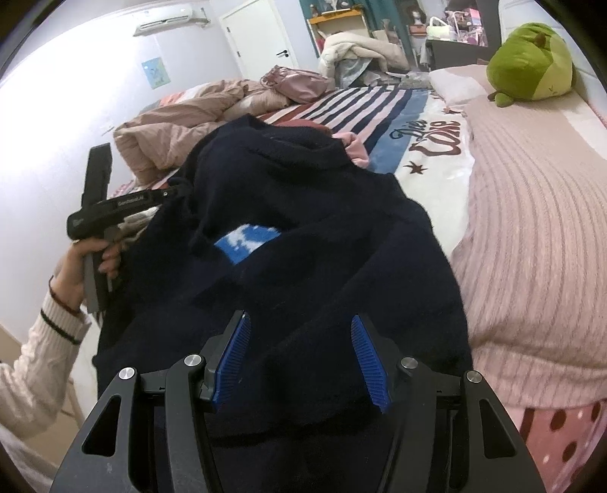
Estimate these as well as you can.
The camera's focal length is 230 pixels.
For the spot at x=220, y=261 and the spot at x=179, y=121, whose distance to the camera is larger? Return JSON.
Answer:
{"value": "spot at x=179, y=121"}
Given 150 millimeters, is the spot at x=377, y=343 nearer the camera than that? Return JSON.
Answer:
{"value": true}
What distance separates the spot at x=201, y=321 from the camera? Answer in millimeters. A rough figure will do. Return JSON.
Answer:
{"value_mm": 198}
Which of the spot at x=272, y=170 and the spot at x=306, y=85 is at the greater distance from the camera? Return JSON.
Answer:
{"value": "spot at x=306, y=85"}
